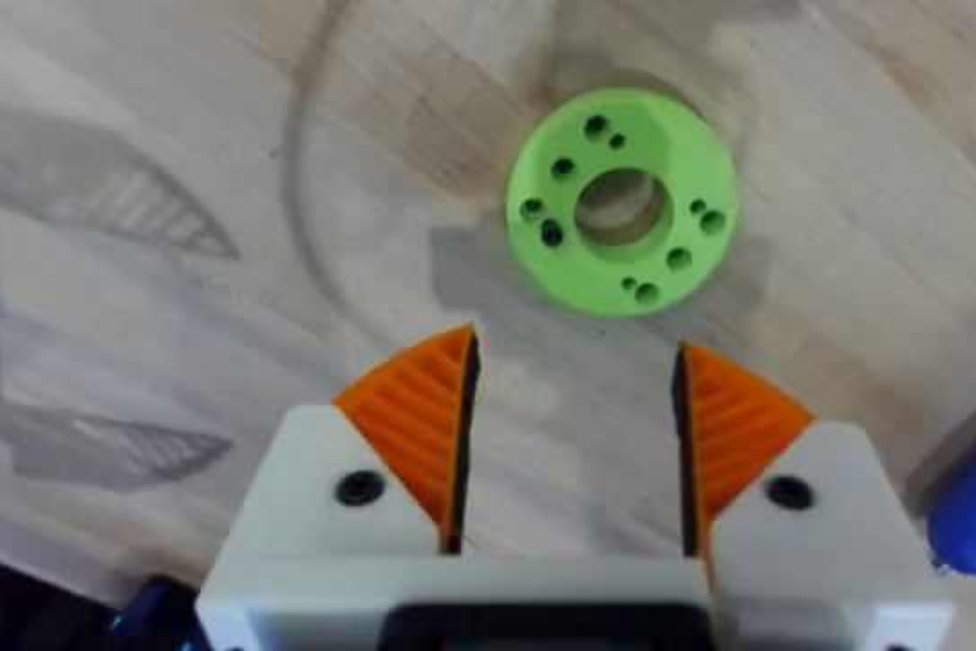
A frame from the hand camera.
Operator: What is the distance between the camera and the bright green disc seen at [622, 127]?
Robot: Depth: 236 millimetres.
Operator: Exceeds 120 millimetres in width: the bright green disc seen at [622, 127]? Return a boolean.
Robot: False
